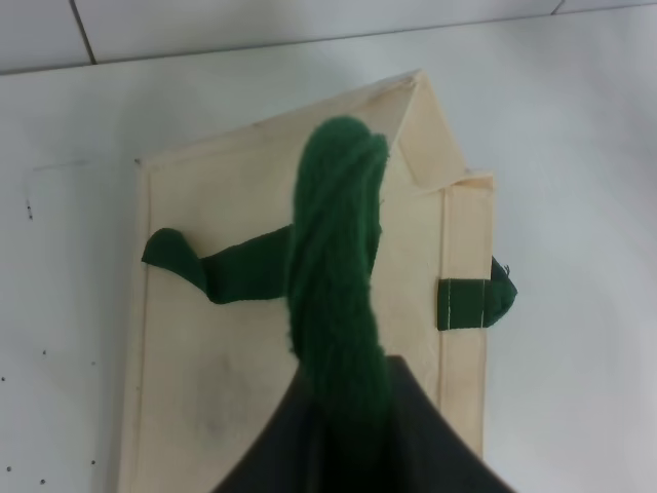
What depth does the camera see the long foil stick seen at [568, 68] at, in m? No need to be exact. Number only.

long foil stick not visible

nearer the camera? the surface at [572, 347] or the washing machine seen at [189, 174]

no washing machine in view

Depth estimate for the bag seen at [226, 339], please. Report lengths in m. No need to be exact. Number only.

0.40

